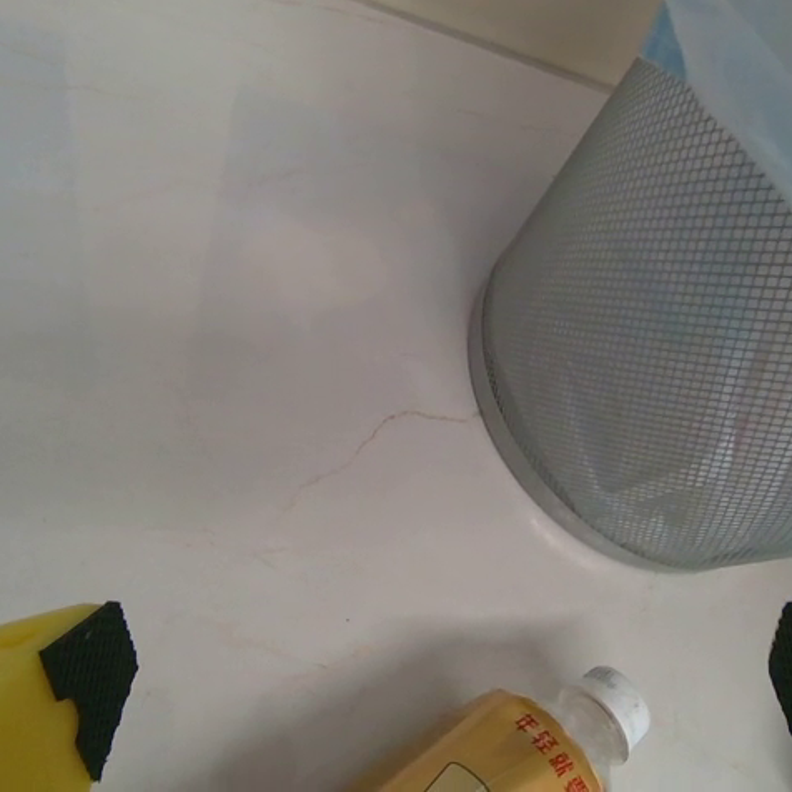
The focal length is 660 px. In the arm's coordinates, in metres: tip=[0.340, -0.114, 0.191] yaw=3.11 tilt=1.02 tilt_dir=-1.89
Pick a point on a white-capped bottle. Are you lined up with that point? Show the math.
White-capped bottle: at (544, 742)
Spot straight below the gripper: (246, 706)
Error right in the image ~ 0.087 m
Error up in the image ~ -0.011 m
Image right, in the arm's axes = (cos(yaw), sin(yaw)) = (cos(3.11), sin(3.11)) = (-1.000, 0.032)
Image up, in the arm's axes = (-sin(yaw), cos(yaw)) = (-0.032, -1.000)
Move = error right * image right + error up * image up = 0.087 * (-1.000, 0.032) + (-0.011) * (-0.032, -1.000) = (-0.087, 0.014) m
New position = tip + move = (0.340, -0.114) + (-0.087, 0.014) = (0.253, -0.100) m
Distance to move = sqrt((-0.087)**2 + 0.014**2) = 0.088 m
Lined up (within 0.02 m)? 0.088 >= 0.02, so no
